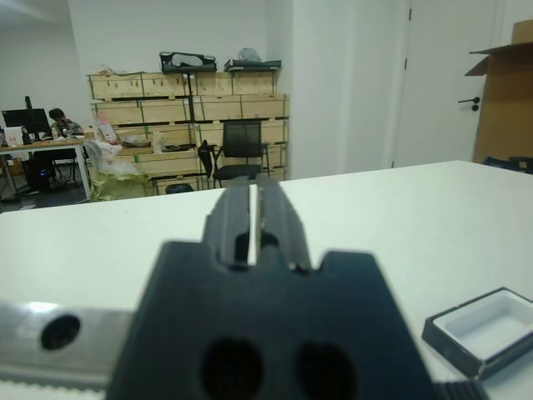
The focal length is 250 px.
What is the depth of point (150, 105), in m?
2.787
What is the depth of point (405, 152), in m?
2.919
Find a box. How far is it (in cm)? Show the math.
Location: (487, 329)
Endpoints: (469, 301), (498, 369)
Apparent span = sqrt((498 - 469)^2 + (369 - 301)^2) = 74 px
Actual span: about 5.8 cm
Distance from the camera = focal length * actual span / apparent span = 250 * 5.8 / 74 = 19.6 cm
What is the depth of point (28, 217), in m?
0.536
